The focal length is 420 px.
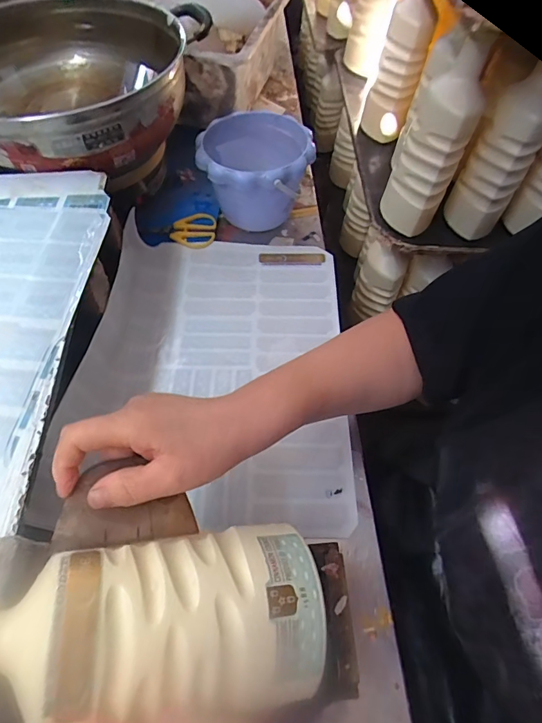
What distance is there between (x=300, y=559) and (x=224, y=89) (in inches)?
28.04

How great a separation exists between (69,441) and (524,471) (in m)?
0.285

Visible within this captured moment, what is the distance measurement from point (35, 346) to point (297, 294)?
0.323m

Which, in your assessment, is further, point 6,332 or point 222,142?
point 222,142

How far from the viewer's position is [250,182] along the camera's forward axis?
20.97 inches

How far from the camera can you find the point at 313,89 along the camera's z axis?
4.512 feet

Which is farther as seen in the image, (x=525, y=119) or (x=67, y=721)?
(x=525, y=119)

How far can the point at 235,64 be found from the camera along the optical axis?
64.8cm

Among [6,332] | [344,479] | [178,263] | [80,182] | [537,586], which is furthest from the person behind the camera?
[178,263]

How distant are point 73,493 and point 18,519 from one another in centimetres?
5.5

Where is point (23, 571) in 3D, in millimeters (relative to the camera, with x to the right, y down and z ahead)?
(-152, 129, 261)

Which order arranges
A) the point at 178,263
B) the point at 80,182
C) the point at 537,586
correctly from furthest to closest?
the point at 178,263, the point at 80,182, the point at 537,586

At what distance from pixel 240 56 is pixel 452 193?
14.92 inches

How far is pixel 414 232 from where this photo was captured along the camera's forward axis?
0.593 m

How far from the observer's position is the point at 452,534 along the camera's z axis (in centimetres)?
30.2

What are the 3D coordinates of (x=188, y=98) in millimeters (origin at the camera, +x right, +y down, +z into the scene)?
(-138, -443, 716)

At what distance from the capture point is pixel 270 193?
549 mm

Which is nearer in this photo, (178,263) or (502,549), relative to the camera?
(502,549)

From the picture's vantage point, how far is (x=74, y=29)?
1.993ft

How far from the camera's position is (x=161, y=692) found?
9.17 inches

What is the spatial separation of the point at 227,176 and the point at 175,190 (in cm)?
18.8

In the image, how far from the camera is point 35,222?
0.455m

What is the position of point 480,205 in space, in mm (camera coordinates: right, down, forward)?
(271, -201, 548)
